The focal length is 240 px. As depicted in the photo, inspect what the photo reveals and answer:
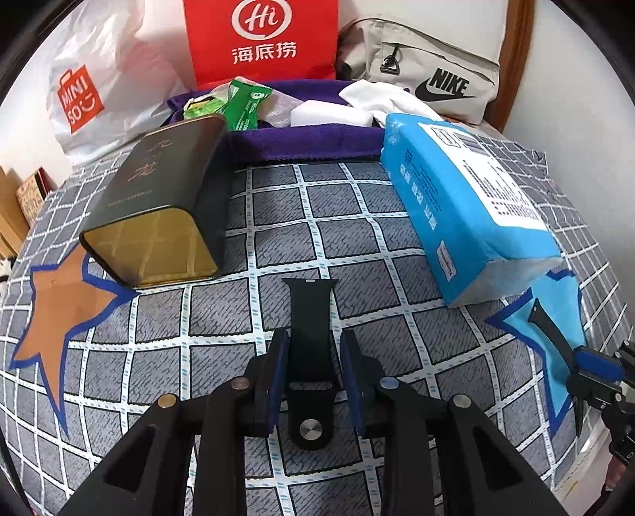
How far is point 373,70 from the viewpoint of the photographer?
0.288 meters

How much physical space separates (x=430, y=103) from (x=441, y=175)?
0.342 meters

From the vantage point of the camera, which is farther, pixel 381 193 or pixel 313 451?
pixel 381 193

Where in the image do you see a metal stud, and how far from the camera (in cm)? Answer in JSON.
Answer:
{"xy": [311, 429], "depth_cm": 9.9}

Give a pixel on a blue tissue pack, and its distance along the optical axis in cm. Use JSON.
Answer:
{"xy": [468, 206], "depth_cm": 10.5}

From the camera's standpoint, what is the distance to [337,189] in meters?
0.187

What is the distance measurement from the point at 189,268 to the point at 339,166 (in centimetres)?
15.5

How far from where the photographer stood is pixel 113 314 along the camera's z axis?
123 millimetres

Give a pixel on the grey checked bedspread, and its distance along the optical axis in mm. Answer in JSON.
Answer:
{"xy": [357, 222], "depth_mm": 166}

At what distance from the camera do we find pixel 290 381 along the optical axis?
11.2 centimetres

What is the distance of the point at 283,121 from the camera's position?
0.765 feet

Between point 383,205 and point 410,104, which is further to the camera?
point 410,104

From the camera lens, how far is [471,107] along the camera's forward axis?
12.38 inches

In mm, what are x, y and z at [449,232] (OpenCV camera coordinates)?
(75, -24, 120)

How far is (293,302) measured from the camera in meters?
0.135

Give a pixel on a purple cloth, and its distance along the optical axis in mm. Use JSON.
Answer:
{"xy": [309, 139], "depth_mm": 185}

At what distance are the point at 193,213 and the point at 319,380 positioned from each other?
100mm

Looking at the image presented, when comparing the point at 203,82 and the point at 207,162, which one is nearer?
the point at 207,162

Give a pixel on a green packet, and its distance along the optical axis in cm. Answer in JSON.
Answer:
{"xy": [246, 103], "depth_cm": 21.0}

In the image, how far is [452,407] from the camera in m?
0.060

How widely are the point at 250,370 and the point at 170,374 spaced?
5.8cm

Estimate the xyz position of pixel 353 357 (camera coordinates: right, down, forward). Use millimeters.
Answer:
(16, 33, 95)
